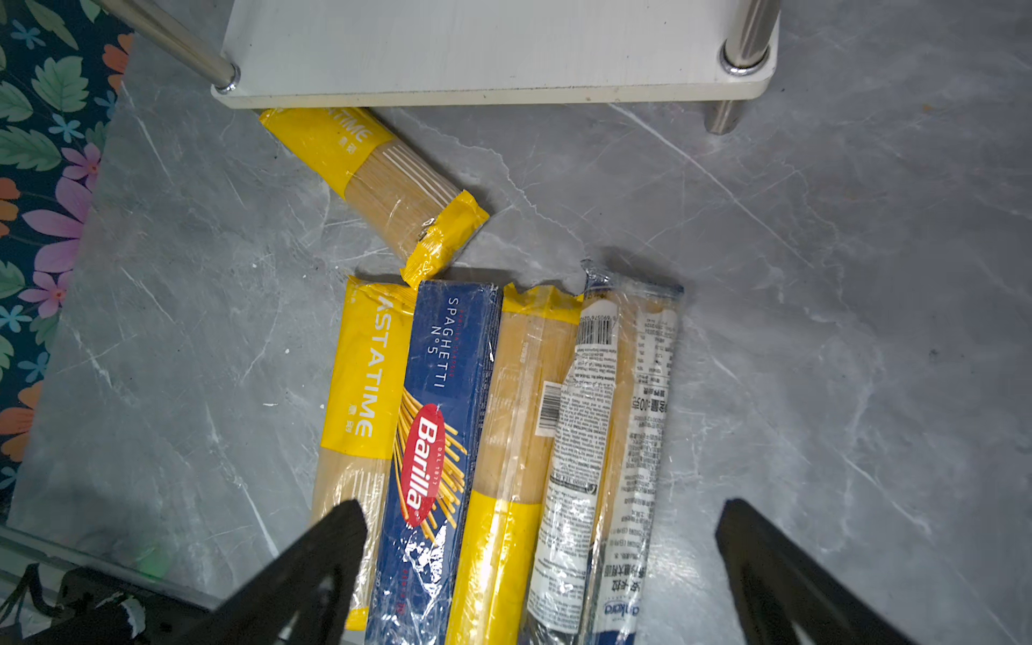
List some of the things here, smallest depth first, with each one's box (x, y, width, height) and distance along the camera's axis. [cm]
clear plastic pasta package: [519, 261, 164, 384]; 24.0 cm
yellow pasta package: [447, 285, 134, 360]; 28.4 cm
blue spaghetti box: [366, 281, 136, 364]; 29.1 cm
yellow pasta package: [312, 277, 104, 353]; 30.9 cm
yellow pasta package: [260, 108, 229, 179]; 31.6 cm

